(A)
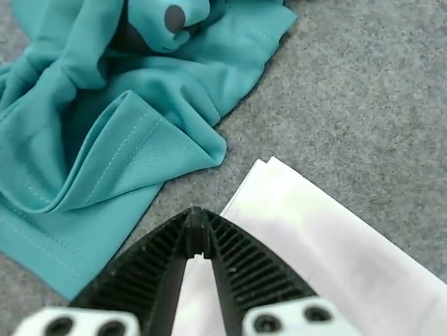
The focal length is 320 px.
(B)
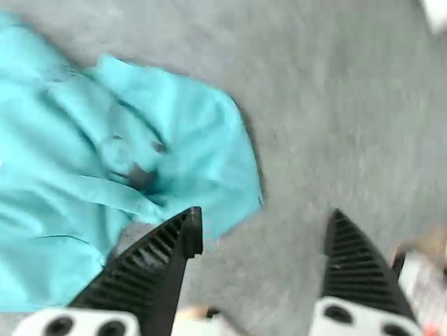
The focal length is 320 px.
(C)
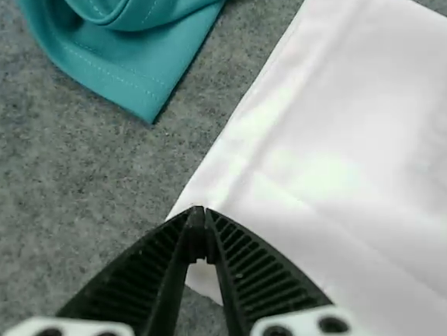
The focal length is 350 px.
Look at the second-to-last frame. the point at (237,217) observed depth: 0.265 m
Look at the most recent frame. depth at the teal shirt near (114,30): 0.163 m
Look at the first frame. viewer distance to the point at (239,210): 0.158 m
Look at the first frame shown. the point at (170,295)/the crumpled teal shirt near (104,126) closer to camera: the point at (170,295)
